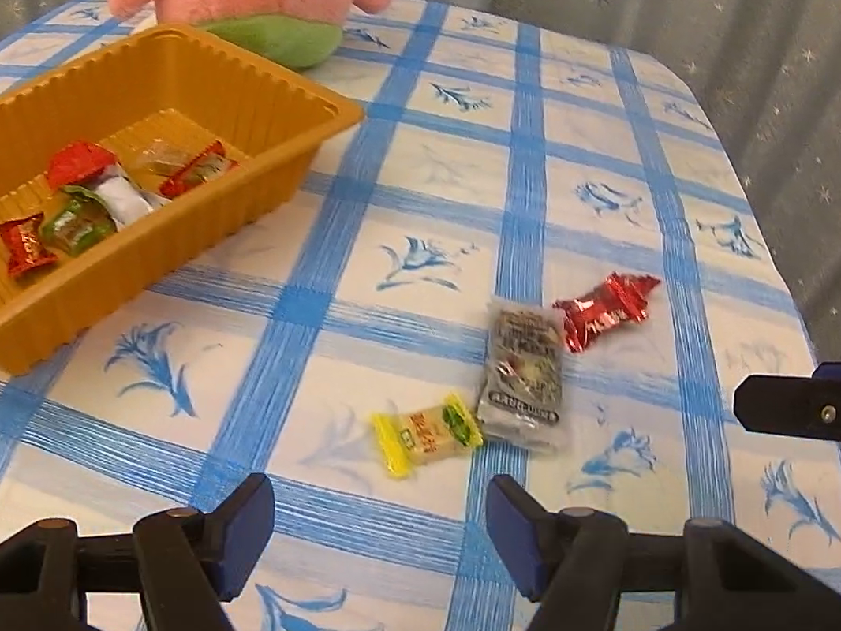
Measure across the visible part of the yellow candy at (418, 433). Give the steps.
Physical size ≈ 4.8 cm
Edge pixels: (378, 451), (471, 412)
Apparent size = √((471 − 378)² + (451 − 412)²) = 101 px
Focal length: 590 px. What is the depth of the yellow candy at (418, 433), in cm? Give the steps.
Depth = focal length × physical size ÷ apparent size = 590 × 4.8 ÷ 101 = 28.0 cm
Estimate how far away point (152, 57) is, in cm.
39.5
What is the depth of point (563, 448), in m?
0.276
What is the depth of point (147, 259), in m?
0.290
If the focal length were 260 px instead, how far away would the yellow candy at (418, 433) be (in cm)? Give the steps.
Depth = focal length × physical size ÷ apparent size = 260 × 4.8 ÷ 101 = 12.4 cm
